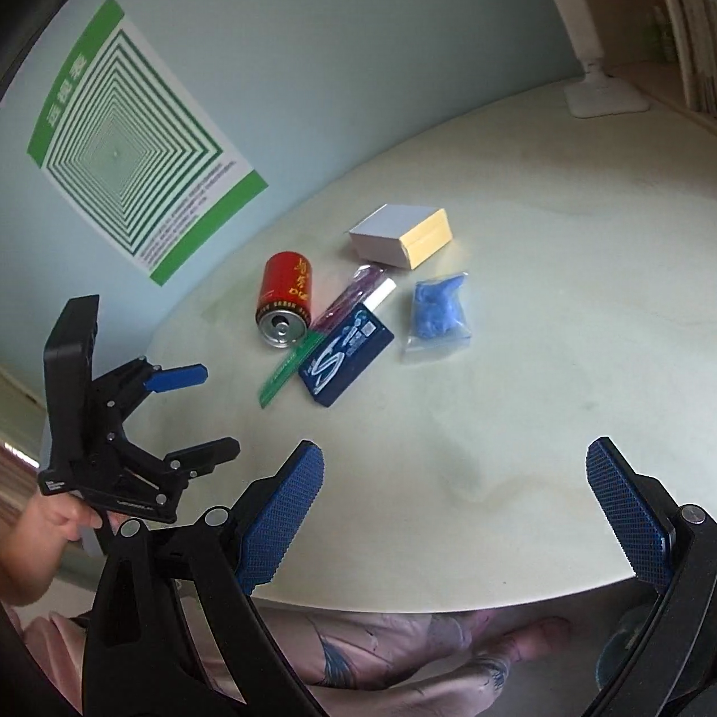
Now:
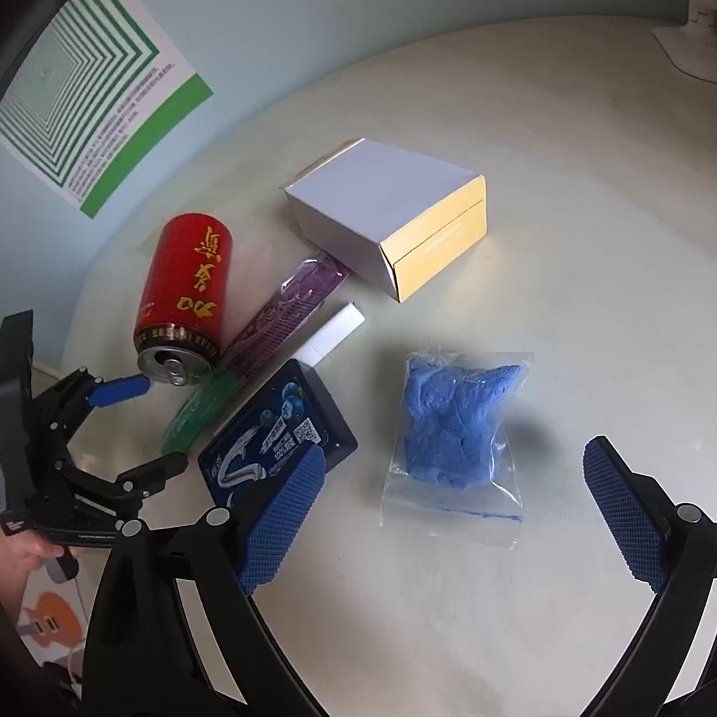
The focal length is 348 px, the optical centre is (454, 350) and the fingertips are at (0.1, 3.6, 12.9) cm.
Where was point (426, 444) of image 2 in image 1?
[424, 311]
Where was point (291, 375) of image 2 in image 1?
[359, 307]
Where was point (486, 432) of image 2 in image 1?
[448, 296]
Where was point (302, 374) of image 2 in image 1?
[365, 305]
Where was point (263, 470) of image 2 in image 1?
[343, 354]
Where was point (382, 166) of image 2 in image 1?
[397, 213]
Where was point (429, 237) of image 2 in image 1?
[421, 236]
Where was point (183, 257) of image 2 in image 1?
[287, 270]
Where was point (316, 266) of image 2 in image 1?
[369, 269]
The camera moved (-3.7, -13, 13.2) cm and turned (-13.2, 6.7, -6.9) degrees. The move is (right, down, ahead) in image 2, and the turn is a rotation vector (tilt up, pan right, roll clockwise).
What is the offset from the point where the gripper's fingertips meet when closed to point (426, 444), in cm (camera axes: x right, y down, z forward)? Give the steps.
Same point in image 1: (424, 311)
Lens distortion: small
Without the rotation = (424, 311) rotated by (13.2, -6.7, 6.9) degrees = (390, 219)
Shift in y = 219 - 444 = -225 px
Pixels from centre = 219 - 350 = -131 px
Depth = (focal length · move down - pixels from centre · move ahead) / shift = (348 · (-13) - (-131) · 13.2) / (-225) = (-4524 - (-1729.2)) / (-225) = -2794.8 / (-225) = 12.4 cm
Right of the camera = (x - centre x) · depth / focal length = (426 - 454) · 12.4 / 348 = -1.0 cm
Down from the camera = (y - centre y) · depth / focal length = (444 - 350) · 12.4 / 348 = 3.3 cm
Offset = (right, down, depth) - fingertips = (-1.0, 3.3, 12.4) - (0.1, 3.6, 12.9) = (-1.1, -0.3, -0.5) cm
Between the fingers? yes
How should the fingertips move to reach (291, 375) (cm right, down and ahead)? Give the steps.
Same point in image 1: (359, 307)
Lens distortion: small
Without the rotation = (359, 307) rotated by (13.2, -6.7, 6.9) degrees = (318, 203)
Shift in y = 203 - 375 = -172 px
Pixels from centre = 203 - 350 = -147 px
Depth = (focal length · move down - pixels from centre · move ahead) / shift = (348 · (-13) - (-147) · 13.2) / (-172) = (-4524 - (-1940.4)) / (-172) = -2583.6 / (-172) = 15.0 cm
Right of the camera ≈ -7.6 cm
Down from the camera ≈ 1.2 cm
Offset = (right, down, depth) - fingertips = (-7.6, 1.2, 15.0) - (0.1, 3.6, 12.9) = (-7.7, -2.4, 2.1) cm
Between the fingers? no
